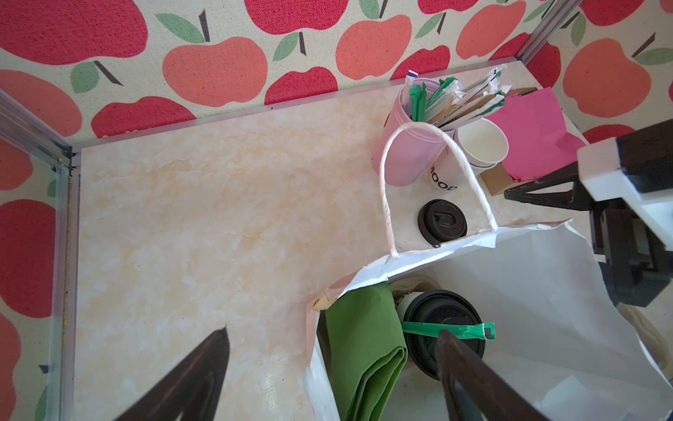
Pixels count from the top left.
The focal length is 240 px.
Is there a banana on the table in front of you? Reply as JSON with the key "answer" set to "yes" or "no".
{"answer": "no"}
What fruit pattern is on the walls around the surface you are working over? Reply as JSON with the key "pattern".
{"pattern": "apples"}
need to line the fingers up with the pink holder seen at [407, 153], which way, left or right?
right
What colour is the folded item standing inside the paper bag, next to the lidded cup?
The folded item in the bag is green.
Along the approach axis only, how far from the fingertips to the pink holder seen at [407, 153], in mm?
330 millimetres
